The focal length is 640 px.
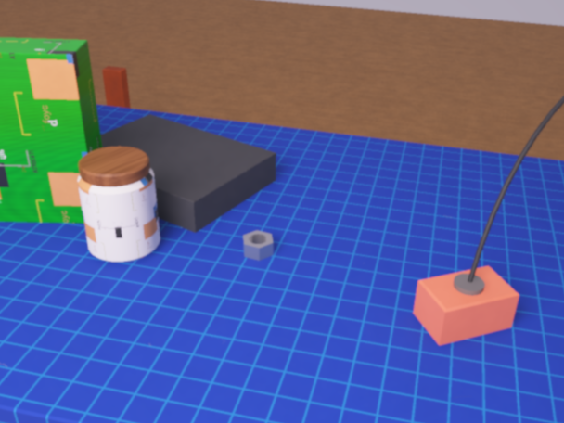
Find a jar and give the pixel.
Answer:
[119, 203]

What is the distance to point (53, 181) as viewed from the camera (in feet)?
2.463

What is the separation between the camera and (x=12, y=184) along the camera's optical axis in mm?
754

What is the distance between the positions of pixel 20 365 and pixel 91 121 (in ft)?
0.958

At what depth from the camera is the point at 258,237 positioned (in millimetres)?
735

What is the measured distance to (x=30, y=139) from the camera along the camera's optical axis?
725 mm

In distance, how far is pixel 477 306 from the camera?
58.7 centimetres

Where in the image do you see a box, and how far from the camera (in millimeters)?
(195,169), 814 millimeters

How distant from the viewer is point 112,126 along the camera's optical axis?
103.5 centimetres

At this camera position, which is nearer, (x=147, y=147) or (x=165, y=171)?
(x=165, y=171)

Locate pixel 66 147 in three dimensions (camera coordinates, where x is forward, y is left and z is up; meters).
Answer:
(0.729, 0.240, 0.071)

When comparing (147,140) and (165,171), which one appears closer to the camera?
(165,171)

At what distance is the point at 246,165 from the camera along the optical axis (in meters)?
0.826

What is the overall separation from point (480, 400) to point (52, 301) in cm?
41.8

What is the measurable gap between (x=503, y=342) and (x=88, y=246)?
0.447 meters

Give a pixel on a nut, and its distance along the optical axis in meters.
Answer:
(258, 245), 0.712 meters

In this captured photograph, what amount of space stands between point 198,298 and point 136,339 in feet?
0.262

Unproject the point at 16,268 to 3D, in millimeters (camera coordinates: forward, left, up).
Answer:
(699, 283, -61)

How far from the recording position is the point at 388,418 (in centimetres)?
52.3
